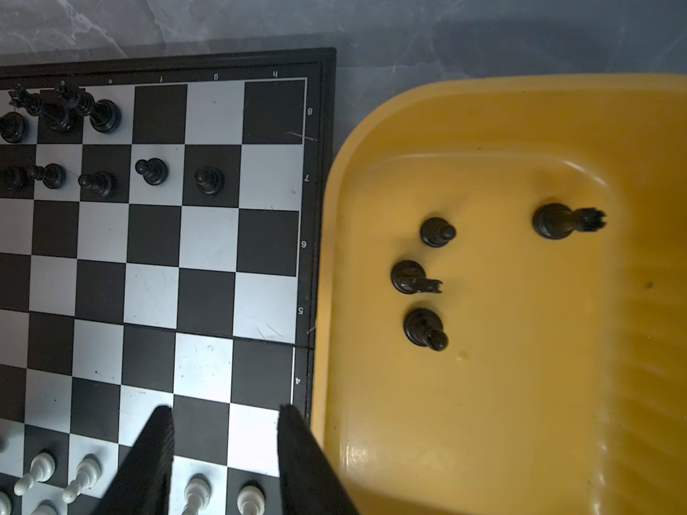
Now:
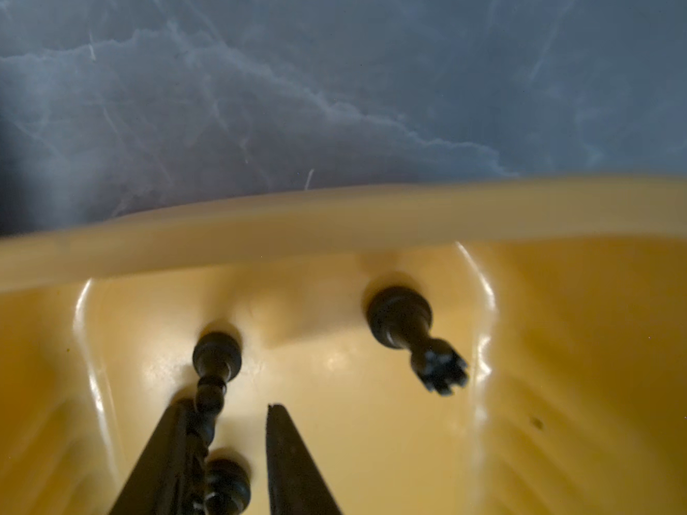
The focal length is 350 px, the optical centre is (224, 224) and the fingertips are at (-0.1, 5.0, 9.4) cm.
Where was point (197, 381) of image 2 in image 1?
[423, 246]
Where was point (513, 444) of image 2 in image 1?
[633, 310]
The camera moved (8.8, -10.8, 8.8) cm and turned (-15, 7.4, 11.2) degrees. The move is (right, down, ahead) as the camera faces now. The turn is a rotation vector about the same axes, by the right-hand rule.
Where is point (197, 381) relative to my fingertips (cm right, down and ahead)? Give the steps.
In image 1: (423, 246)
Lens distortion: small
Without the rotation = (423, 246) rotated by (15, -7.4, -11.2) degrees = (364, 121)
Parallax in y = 121 - 381 = -260 px
Pixels from centre = 121 - 224 = -103 px
Depth = (focal length · move down - pixels from centre · move ahead) / parallax = (350 · (-10.8) - (-103) · 8.8) / (-260) = (-3780 - (-906.4)) / (-260) = -2873.6 / (-260) = 11.1 cm
Right of the camera ≈ -0.8 cm
Down from the camera ≈ 4.6 cm
From the fingertips = (right, down, depth) - fingertips = (-0.8, 4.6, 11.1) - (-0.1, 5.0, 9.4) = (-0.7, -0.4, 1.7) cm
Is that point where the fingertips would close? no
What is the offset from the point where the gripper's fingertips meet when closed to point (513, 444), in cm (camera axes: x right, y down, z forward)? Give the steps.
In image 1: (633, 310)
Lens distortion: small
Without the rotation = (633, 310) rotated by (15, -7.4, -11.2) degrees = (539, 146)
Parallax in y = 146 - 444 = -298 px
Pixels from centre = 146 - 224 = -78 px
Depth = (focal length · move down - pixels from centre · move ahead) / parallax = (350 · (-10.8) - (-78) · 8.8) / (-298) = (-3780 - (-686.4)) / (-298) = -3093.6 / (-298) = 10.4 cm
Right of the camera ≈ 8.6 cm
Down from the camera ≈ 6.2 cm
From the fingertips = (right, down, depth) - fingertips = (8.6, 6.2, 10.4) - (-0.1, 5.0, 9.4) = (8.7, 1.2, 1.0) cm
Is that point where the fingertips would close? no
